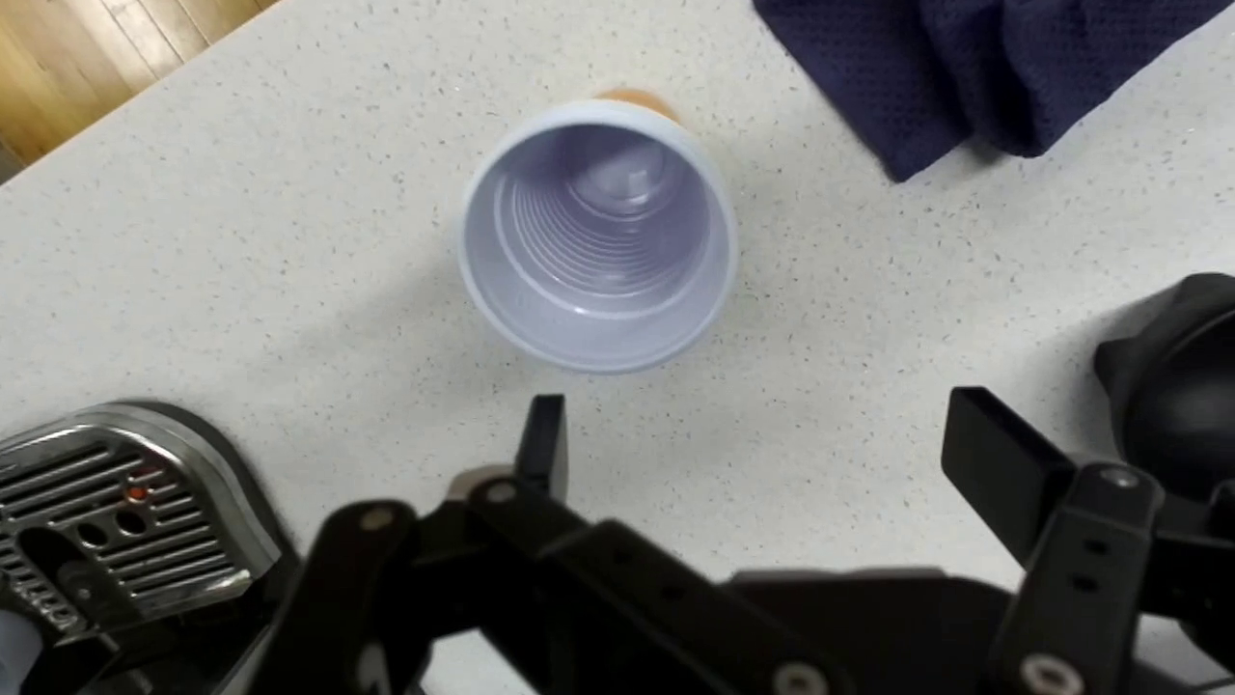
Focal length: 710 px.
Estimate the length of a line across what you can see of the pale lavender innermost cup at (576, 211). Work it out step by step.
Real size ≈ 10.1 cm
Edge pixels: (518, 128), (675, 354)
Size in pixels = sqrt((675 - 518)^2 + (354 - 128)^2) = 275 px
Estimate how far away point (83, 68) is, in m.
1.165
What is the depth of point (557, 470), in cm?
13.3
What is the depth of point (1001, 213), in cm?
35.2
